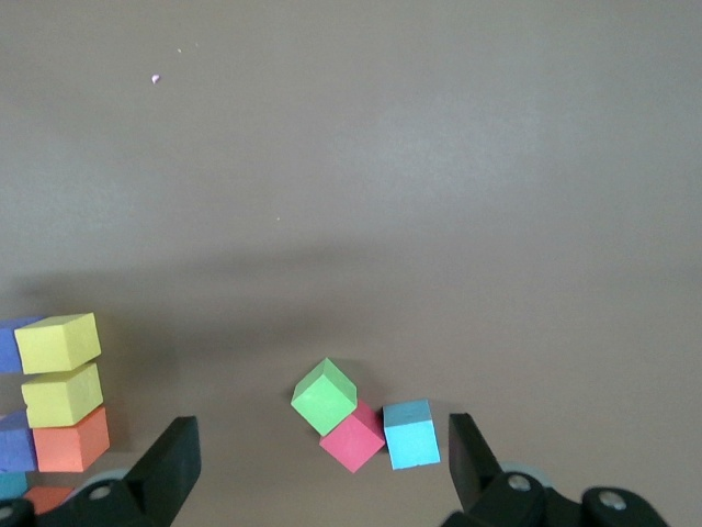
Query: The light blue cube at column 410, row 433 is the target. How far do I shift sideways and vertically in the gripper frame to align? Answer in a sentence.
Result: The gripper should go 9 cm to the right and 19 cm down.
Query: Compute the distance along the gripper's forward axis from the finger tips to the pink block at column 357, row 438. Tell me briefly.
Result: 35 cm in the pointing direction.
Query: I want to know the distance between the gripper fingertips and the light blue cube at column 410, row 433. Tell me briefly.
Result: My estimate: 41 cm.
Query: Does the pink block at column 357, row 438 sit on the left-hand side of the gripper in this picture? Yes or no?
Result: No.
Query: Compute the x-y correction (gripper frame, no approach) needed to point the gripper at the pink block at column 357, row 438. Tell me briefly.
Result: It's 2 cm to the right and 20 cm down.
